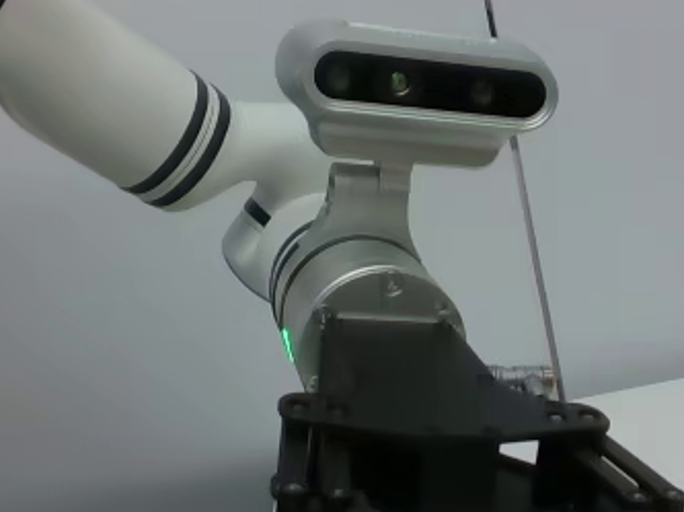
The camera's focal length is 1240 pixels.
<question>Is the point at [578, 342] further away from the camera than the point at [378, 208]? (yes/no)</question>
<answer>Yes.</answer>
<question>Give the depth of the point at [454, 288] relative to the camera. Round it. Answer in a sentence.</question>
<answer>Its depth is about 84 cm.</answer>
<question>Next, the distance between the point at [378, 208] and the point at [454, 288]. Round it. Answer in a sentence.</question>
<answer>That's roughly 34 cm.</answer>
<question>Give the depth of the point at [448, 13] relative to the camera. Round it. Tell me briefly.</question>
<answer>80 cm or so.</answer>
